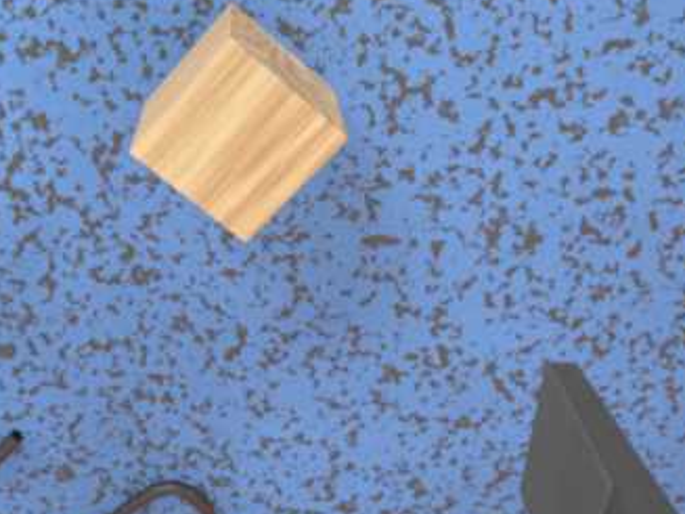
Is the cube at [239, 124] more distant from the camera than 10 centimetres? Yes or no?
yes
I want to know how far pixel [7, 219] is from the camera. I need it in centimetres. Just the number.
27.9
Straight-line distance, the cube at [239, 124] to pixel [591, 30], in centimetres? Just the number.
11.8
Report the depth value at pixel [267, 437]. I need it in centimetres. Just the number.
33.5
